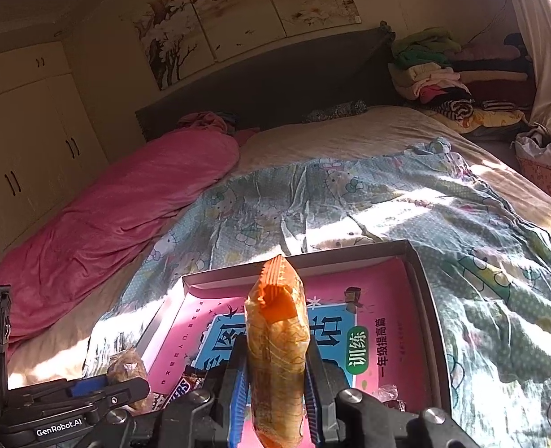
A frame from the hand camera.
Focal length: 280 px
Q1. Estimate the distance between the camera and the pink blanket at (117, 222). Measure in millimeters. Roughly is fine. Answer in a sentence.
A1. In camera coordinates, the pink blanket at (117, 222) has a depth of 642 millimetres.

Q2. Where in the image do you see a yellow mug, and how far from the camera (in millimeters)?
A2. I don't see a yellow mug.

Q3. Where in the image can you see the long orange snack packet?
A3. (278, 362)

